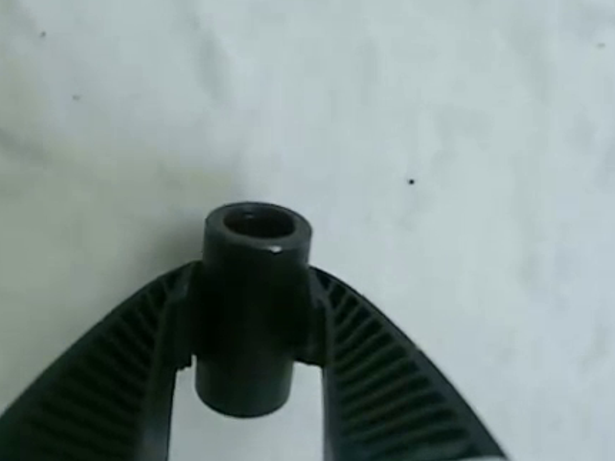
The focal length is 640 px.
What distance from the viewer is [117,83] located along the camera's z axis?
12.9 centimetres

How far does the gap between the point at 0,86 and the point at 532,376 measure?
0.139m

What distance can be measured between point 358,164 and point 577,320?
70 millimetres

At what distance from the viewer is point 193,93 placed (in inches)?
5.21

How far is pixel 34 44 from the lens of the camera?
0.124 m

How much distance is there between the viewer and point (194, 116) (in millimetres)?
134

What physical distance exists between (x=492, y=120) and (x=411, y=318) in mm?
50

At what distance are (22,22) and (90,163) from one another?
0.099ft

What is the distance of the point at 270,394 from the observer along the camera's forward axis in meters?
0.129

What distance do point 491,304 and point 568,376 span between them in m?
0.030

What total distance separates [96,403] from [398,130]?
0.085 m

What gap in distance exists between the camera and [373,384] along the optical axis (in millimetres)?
103

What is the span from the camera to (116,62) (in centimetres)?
12.8

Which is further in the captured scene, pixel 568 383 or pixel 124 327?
pixel 568 383

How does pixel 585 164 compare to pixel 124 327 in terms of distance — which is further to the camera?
pixel 585 164

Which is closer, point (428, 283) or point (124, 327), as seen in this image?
point (124, 327)

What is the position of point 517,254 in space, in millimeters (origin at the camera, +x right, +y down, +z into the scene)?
(50, 6, 156)

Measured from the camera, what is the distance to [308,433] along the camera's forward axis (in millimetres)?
156

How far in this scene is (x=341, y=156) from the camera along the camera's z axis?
0.465 ft

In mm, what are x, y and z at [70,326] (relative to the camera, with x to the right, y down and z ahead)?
(-52, 21, 139)

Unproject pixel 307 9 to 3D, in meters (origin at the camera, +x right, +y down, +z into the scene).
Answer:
(0.000, -0.046, 0.134)
